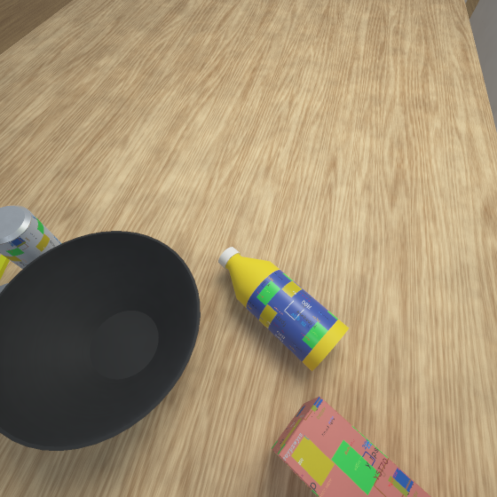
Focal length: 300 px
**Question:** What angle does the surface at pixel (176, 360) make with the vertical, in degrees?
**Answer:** 35°.

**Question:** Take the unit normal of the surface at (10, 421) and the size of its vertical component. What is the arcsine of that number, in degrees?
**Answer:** 17°.

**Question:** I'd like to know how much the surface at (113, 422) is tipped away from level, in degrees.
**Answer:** 59°.

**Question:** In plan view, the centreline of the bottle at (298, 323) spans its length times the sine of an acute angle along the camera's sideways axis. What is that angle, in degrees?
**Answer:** 45°.

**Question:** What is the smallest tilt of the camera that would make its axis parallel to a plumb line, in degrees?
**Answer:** 31°.

